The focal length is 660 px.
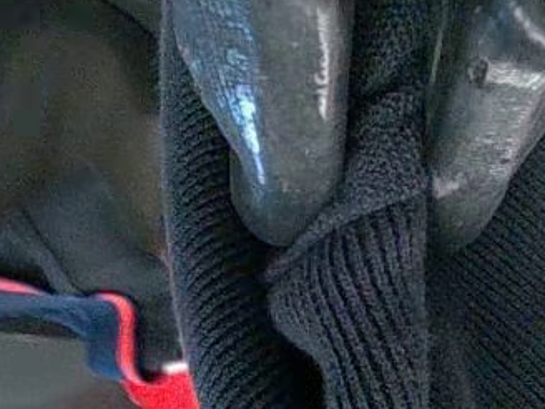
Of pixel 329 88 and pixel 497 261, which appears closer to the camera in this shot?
pixel 329 88

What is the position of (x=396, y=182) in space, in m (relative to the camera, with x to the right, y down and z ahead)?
(0.013, -0.002, 0.071)

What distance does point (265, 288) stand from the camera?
83 millimetres

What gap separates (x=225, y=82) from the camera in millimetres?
68

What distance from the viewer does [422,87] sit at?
0.069 metres

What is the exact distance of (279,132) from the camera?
6.9cm

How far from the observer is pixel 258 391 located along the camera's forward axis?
3.03 inches

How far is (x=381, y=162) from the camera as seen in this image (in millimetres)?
72

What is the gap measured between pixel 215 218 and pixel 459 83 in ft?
0.122

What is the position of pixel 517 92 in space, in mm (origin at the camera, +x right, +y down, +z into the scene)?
(23, -11, 62)

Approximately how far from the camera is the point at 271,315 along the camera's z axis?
0.267ft

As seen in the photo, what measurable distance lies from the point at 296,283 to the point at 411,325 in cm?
1.5

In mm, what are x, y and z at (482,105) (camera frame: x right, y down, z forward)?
(21, -10, 64)

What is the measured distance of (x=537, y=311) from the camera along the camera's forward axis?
3.92 inches

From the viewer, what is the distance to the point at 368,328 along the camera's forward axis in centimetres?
7.0
